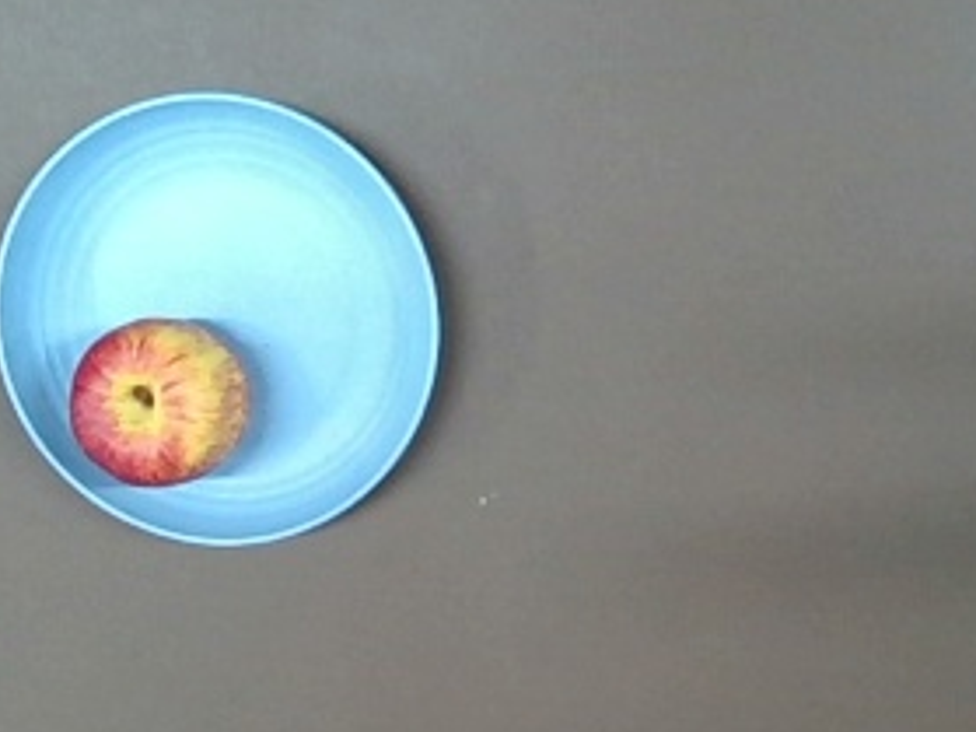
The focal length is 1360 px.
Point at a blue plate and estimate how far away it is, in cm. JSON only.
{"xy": [222, 211], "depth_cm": 60.2}
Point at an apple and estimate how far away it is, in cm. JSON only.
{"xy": [159, 387], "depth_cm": 56.5}
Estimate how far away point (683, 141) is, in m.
0.593
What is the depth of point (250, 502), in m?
0.623
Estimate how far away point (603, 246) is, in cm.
60.4
